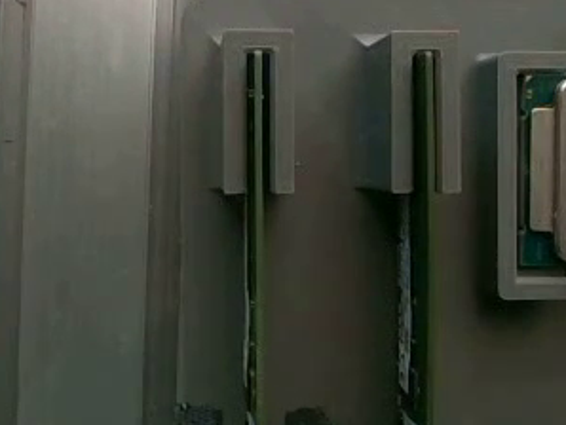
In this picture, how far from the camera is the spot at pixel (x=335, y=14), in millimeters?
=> That's 182 millimeters.
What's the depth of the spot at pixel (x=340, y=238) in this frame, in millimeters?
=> The depth is 185 millimeters.
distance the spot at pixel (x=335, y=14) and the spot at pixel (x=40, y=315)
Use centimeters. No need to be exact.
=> I get 10 centimeters.
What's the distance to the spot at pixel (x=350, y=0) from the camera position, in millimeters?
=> It's about 183 millimeters away.
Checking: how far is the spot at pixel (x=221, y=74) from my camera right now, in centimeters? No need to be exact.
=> Looks like 16 centimeters.
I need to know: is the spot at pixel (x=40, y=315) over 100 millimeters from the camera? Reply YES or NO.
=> YES
